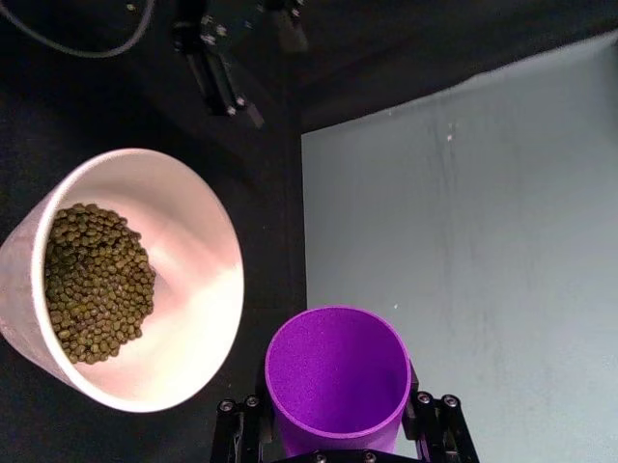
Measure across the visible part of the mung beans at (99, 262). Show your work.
Actual span ~ 9.4 cm
Edges: (99, 207), (99, 361)
Span in pixels = 361 - 207 = 154 px
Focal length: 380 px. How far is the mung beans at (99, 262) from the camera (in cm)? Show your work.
Distance = focal length * actual span / span in pixels = 380 * 9.4 / 154 = 23.2 cm
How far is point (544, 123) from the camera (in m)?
0.68
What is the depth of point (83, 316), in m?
0.22
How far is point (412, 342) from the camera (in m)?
0.71
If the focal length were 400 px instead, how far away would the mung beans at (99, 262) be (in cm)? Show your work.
Distance = focal length * actual span / span in pixels = 400 * 9.4 / 154 = 24.4 cm
